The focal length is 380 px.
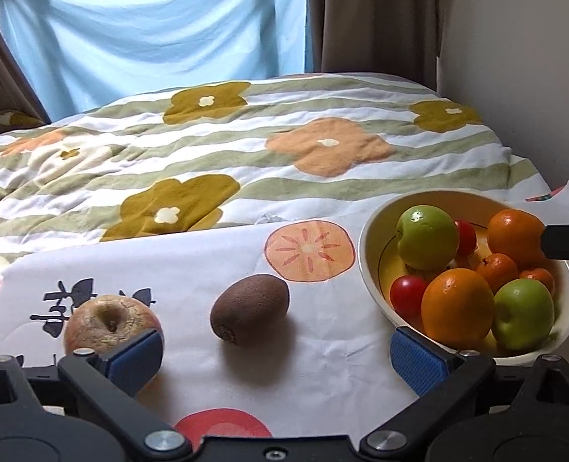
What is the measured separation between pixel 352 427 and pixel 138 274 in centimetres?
23.5

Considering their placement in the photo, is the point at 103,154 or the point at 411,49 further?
the point at 411,49

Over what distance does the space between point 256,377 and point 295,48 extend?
154.8 cm

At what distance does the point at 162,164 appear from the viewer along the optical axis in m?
0.883

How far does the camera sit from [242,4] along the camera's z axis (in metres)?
1.349

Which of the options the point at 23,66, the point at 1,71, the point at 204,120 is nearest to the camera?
the point at 204,120

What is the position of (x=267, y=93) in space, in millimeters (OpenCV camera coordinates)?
(-52, -436, 1138)

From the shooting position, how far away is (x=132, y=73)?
142.2cm

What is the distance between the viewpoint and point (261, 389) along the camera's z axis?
24.6 centimetres

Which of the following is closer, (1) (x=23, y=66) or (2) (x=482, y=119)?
(2) (x=482, y=119)

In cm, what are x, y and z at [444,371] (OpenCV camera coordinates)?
(4.7, 4.1, 9.7)

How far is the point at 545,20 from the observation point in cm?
73.1

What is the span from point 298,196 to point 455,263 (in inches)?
17.40

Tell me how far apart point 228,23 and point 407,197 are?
1.376 meters

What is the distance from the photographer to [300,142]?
2.943ft

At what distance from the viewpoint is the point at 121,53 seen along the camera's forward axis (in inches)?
53.67

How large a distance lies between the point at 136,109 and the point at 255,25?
2.119 ft

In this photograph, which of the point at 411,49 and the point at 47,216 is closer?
the point at 47,216

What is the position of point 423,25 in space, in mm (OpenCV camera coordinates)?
(561, -829, 1273)

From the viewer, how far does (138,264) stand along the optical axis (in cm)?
34.9

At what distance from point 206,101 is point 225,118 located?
0.498ft

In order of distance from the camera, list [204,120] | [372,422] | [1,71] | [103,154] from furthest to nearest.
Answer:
[1,71], [204,120], [103,154], [372,422]

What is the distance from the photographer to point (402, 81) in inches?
49.80
